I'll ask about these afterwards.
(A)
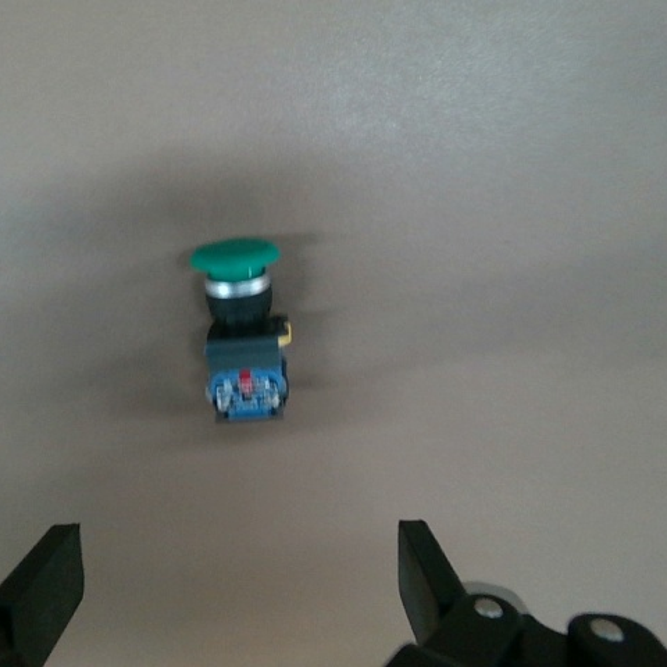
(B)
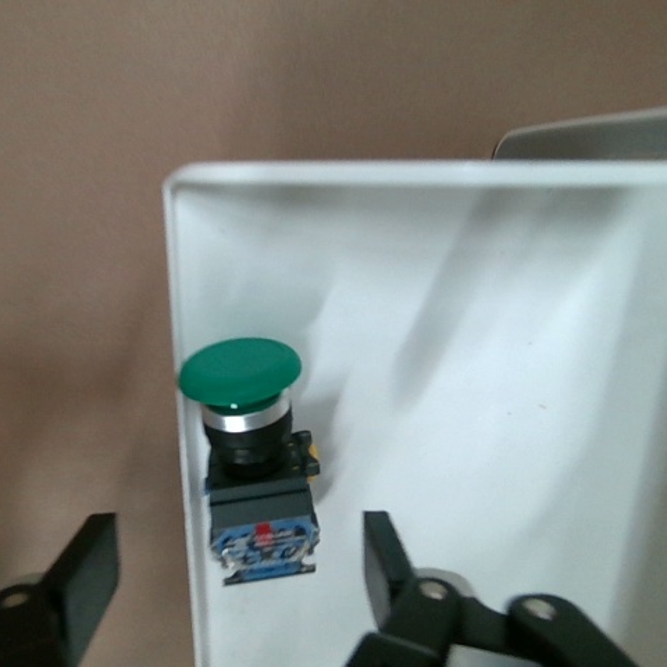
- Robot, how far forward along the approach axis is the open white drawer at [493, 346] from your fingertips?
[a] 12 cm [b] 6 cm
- b
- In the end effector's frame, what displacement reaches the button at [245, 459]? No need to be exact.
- 0 cm to the right / 2 cm up / 2 cm forward
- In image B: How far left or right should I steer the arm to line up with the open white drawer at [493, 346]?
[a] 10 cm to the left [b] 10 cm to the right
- b
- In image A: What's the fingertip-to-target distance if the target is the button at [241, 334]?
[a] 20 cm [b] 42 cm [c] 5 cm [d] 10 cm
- d
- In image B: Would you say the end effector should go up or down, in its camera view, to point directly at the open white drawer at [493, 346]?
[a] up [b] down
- a
